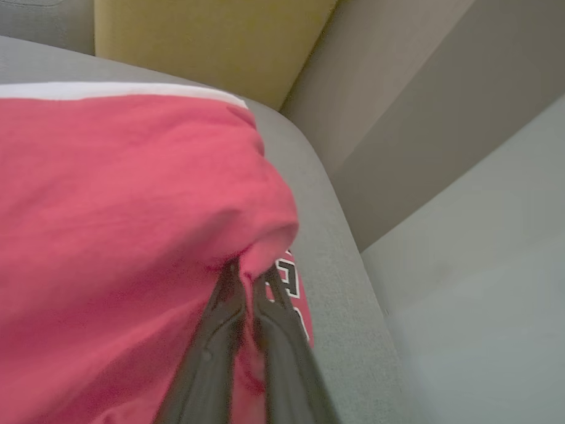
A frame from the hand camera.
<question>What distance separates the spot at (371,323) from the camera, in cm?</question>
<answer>26.6</answer>
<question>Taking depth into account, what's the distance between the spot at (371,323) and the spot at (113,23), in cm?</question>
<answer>47.7</answer>
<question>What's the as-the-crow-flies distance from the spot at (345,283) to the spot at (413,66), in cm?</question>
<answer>25.9</answer>
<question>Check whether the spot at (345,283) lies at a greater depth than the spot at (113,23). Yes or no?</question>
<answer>no</answer>
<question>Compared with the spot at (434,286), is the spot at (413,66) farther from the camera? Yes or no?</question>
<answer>no</answer>
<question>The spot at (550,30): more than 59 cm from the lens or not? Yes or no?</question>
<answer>no</answer>
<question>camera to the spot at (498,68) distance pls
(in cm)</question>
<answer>36.6</answer>
